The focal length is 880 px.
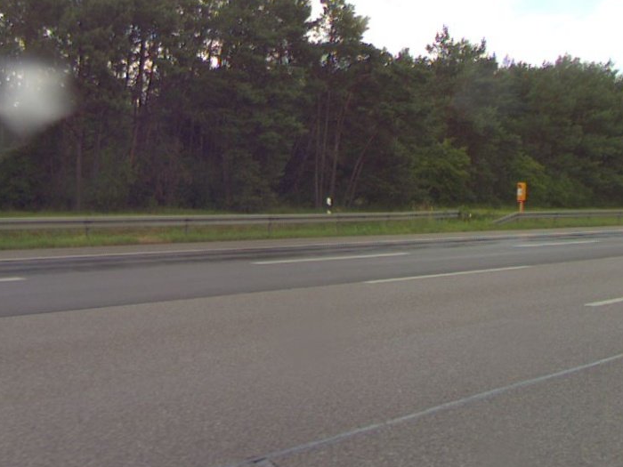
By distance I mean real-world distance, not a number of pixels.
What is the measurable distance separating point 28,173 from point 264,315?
104 ft

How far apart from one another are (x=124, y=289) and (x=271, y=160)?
3520 cm

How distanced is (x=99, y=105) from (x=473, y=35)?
1721 inches

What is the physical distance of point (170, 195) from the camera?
43115 millimetres

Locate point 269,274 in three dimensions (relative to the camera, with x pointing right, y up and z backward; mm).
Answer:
(-766, -700, -15796)

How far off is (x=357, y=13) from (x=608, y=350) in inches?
2085

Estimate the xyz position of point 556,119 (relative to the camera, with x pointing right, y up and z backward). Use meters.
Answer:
(20.08, 9.34, -80.11)

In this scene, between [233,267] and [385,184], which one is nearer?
[233,267]

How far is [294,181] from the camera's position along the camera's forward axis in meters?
61.1

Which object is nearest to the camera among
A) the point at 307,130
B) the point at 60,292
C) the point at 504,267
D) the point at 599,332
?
the point at 599,332

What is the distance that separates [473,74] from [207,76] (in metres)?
32.1

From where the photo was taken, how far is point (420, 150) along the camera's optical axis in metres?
56.3

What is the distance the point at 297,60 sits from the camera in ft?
171

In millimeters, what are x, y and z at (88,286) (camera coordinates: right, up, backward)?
(-3294, -784, -12843)

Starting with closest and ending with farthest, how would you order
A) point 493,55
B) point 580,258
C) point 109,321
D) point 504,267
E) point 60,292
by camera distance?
point 109,321, point 60,292, point 504,267, point 580,258, point 493,55

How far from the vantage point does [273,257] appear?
19.8 m

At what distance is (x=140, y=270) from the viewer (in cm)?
1587

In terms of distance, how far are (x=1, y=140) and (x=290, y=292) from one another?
103ft

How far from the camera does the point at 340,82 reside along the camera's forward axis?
56.8m

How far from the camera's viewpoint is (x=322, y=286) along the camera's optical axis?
1409 cm

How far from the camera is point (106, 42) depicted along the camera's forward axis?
125 ft

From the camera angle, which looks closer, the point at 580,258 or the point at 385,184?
the point at 580,258

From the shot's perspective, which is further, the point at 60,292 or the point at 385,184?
the point at 385,184
